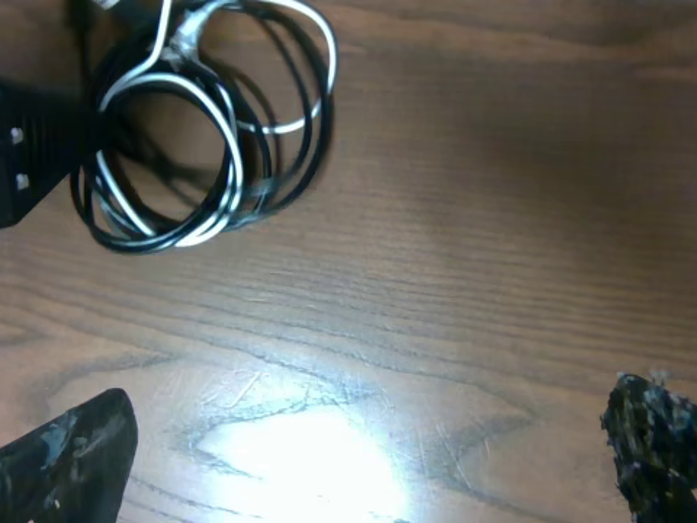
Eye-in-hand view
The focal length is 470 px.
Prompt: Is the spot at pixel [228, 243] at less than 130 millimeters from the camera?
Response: No.

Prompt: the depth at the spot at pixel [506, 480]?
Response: It's about 24.0 centimeters away.

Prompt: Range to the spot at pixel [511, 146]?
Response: 24.2 centimeters from the camera.

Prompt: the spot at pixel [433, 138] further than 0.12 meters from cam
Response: Yes.

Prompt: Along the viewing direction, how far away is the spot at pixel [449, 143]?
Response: It's about 24.6 centimeters away.

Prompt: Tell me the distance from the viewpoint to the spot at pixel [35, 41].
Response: Estimated at 27.9 centimeters.

